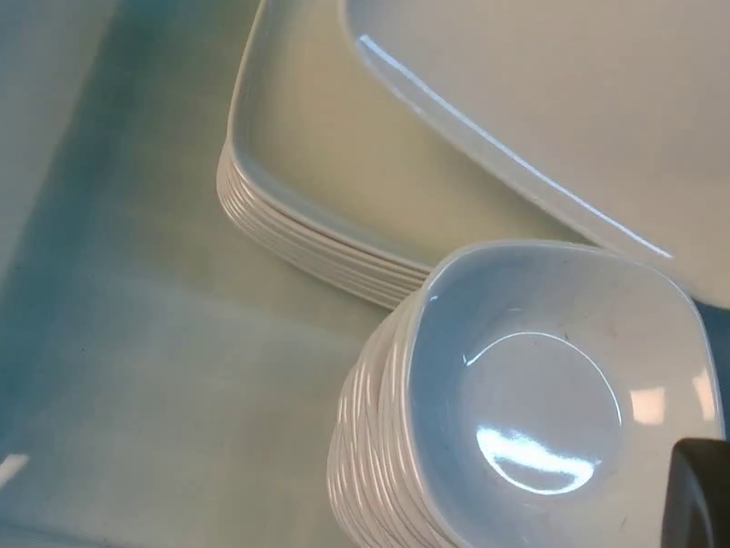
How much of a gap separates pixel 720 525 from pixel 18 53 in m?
0.409

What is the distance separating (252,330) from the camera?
0.440 meters

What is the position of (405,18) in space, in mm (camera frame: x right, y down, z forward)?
(17, -106, 345)

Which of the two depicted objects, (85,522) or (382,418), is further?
(85,522)

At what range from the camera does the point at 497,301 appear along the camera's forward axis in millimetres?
319

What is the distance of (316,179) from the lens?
1.297ft

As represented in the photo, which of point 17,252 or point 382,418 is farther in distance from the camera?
point 17,252

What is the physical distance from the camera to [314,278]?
1.496 feet

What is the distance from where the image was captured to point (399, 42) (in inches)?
13.72

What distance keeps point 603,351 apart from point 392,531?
0.362 ft

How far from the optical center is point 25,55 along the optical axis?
16.63 inches

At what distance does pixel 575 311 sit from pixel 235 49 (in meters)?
0.283

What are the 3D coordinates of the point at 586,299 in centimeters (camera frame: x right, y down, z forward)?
(8.9, 1.0, 32.6)

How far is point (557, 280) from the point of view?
0.323 metres

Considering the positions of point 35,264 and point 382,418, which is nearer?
point 382,418

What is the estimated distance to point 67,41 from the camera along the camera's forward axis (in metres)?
0.459

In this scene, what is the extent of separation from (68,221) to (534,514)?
0.943ft

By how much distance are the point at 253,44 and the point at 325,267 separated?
4.56 inches

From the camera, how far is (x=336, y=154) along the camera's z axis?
40.5 cm

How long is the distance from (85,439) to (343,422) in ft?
0.450

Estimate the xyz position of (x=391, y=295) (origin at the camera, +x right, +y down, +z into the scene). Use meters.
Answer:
(0.013, 0.011, 0.418)
